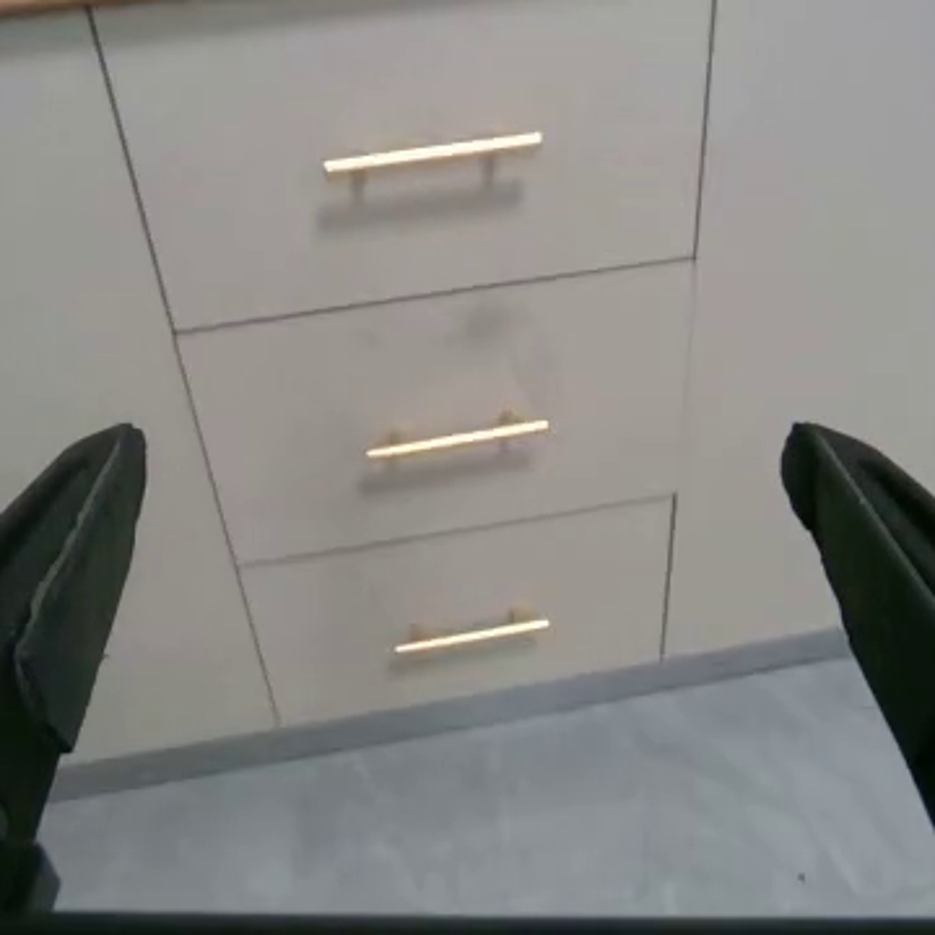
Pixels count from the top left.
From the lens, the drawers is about 26.9 inches away.
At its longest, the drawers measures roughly 15.4 inches.
